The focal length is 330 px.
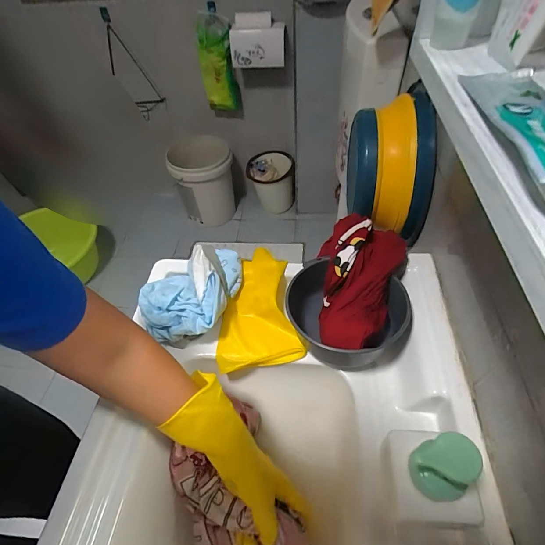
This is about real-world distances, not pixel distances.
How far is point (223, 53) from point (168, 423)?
1.38m

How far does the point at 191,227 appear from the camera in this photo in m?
1.91

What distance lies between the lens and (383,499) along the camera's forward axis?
1.181 ft

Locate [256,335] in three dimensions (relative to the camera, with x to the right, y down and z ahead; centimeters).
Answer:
(-2.5, 9.6, 50.4)

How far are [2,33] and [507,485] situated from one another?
2.10m

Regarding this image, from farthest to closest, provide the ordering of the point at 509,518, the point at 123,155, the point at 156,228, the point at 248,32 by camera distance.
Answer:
the point at 156,228 → the point at 123,155 → the point at 248,32 → the point at 509,518

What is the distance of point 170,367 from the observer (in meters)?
0.38

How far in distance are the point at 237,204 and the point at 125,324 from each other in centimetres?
152.8

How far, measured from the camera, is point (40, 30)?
1347 millimetres

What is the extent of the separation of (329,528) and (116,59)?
5.744ft

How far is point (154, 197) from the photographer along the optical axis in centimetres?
187.9

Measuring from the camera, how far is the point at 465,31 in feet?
0.80

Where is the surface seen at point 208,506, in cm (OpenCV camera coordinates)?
(-8.2, 29.9, 42.4)

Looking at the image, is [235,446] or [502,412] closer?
[502,412]

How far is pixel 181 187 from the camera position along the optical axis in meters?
1.59

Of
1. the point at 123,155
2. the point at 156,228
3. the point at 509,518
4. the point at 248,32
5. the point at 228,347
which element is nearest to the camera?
the point at 509,518

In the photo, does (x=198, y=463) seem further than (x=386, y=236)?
No

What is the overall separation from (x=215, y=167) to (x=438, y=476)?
1.47 meters

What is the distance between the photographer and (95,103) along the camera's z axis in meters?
1.56

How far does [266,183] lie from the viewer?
5.550ft

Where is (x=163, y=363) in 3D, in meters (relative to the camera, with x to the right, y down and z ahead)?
(-0.124, 0.104, 0.379)

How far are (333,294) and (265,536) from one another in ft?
1.03

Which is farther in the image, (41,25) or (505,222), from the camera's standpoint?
(41,25)
